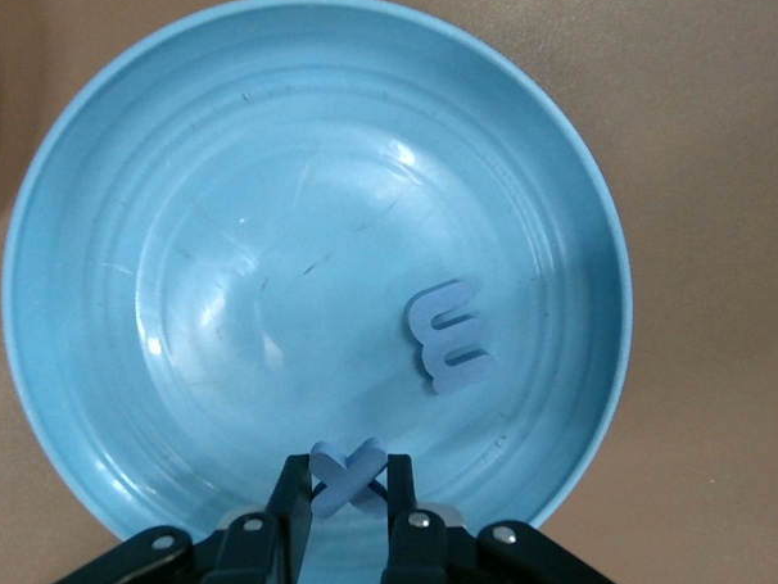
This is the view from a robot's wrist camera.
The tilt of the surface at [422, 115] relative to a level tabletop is 22°.
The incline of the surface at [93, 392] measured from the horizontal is 24°.
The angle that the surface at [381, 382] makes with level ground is 3°.
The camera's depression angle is 81°.
